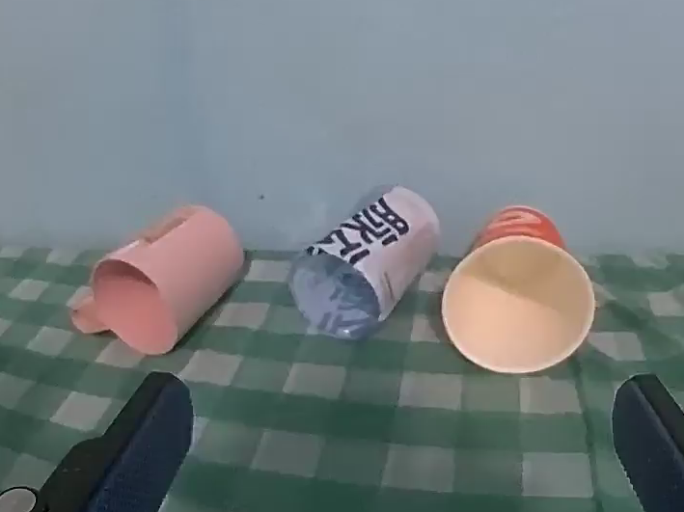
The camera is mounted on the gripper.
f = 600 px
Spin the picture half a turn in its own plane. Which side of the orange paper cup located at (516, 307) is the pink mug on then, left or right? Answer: right
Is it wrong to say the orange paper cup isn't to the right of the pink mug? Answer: yes
